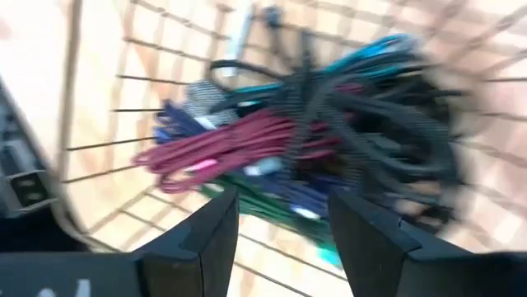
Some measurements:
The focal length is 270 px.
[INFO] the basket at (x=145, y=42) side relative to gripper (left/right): Left
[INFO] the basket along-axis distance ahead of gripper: 20.1 centimeters
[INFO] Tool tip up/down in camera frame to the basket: Up
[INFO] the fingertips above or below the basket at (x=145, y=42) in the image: Below
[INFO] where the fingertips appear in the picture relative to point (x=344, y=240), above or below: Above
